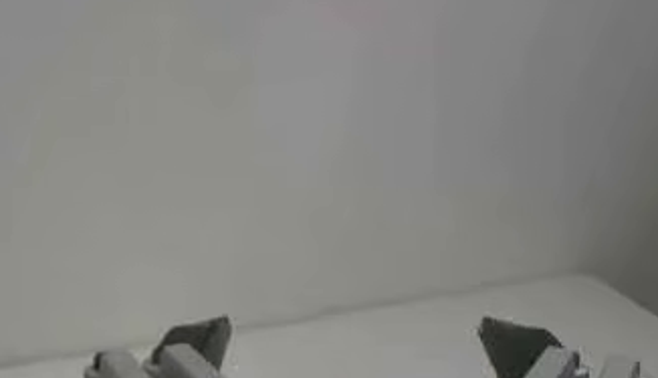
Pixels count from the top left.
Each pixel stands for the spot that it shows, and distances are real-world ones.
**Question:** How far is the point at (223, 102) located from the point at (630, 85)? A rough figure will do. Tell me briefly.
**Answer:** It comes to 0.42 m.

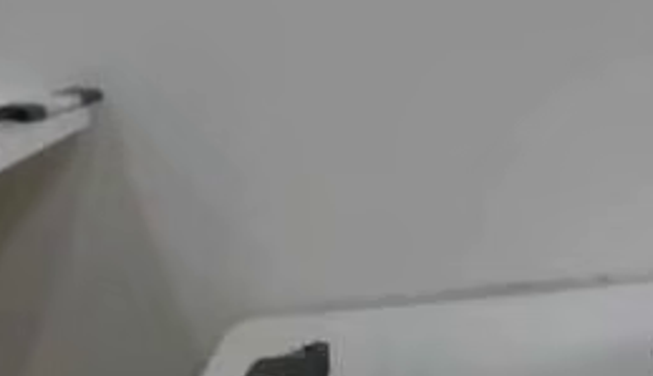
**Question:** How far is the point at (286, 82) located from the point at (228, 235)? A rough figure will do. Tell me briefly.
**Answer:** It comes to 0.15 m.

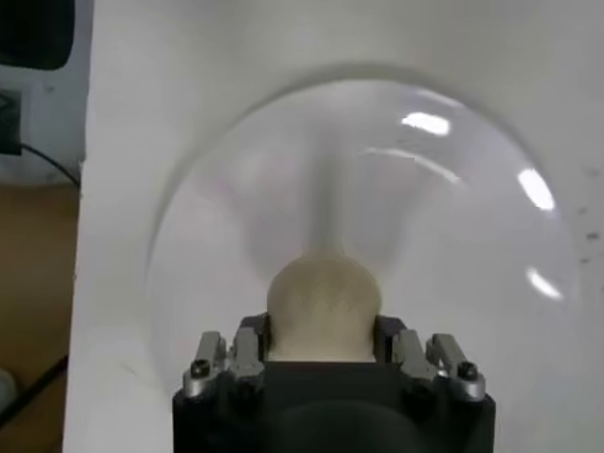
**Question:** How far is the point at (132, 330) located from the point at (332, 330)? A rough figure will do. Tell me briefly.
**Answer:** It comes to 0.17 m.

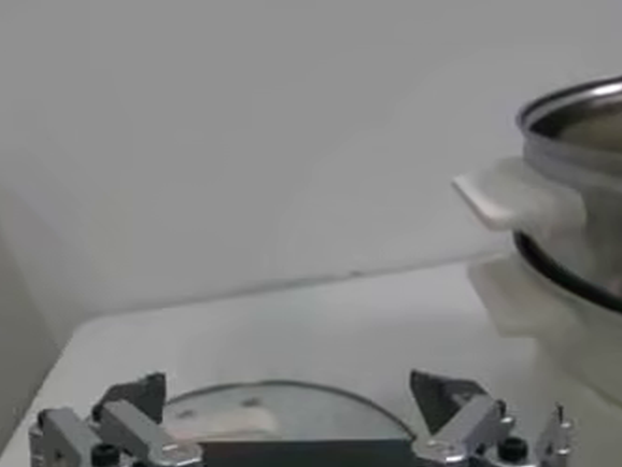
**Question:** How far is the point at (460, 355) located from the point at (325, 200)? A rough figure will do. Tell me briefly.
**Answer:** It comes to 0.24 m.

